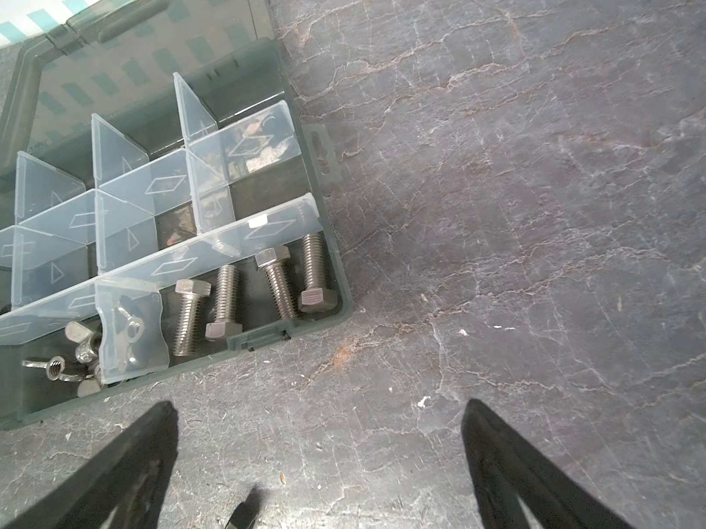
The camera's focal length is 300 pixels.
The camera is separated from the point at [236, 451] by 0.198 metres.
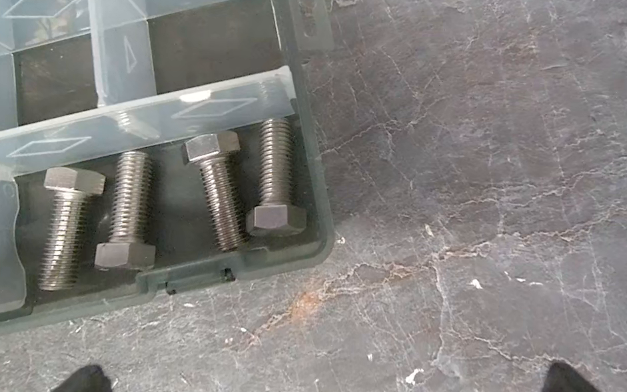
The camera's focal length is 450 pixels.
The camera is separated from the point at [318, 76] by 0.222 metres.
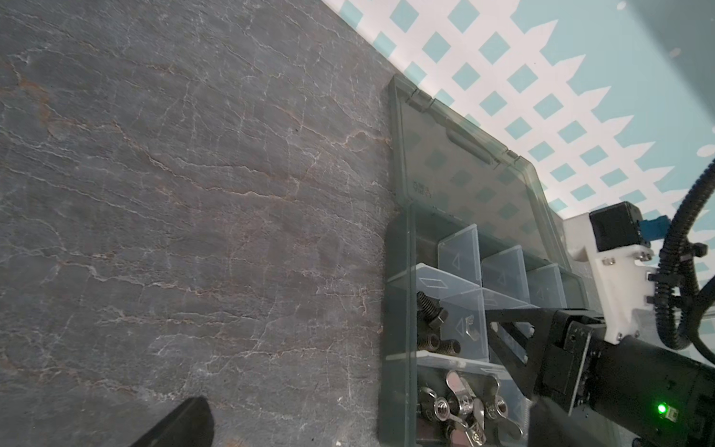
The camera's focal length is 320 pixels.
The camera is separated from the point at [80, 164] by 0.216 metres.
